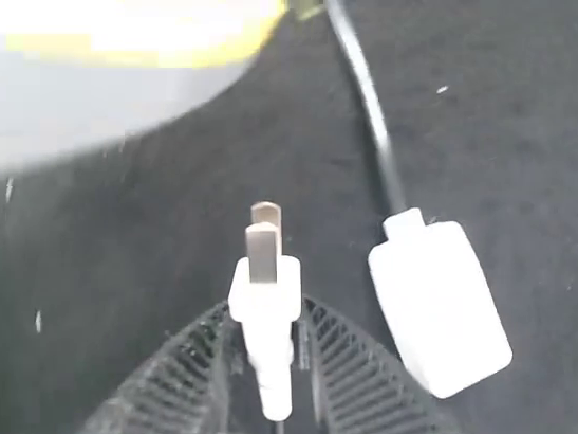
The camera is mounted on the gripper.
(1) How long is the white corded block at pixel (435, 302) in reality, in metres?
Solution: 0.057
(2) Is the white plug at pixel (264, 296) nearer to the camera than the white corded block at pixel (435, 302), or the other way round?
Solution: white plug
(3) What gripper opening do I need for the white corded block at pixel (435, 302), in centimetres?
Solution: 3.3
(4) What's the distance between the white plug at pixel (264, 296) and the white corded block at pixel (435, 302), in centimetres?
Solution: 6.1
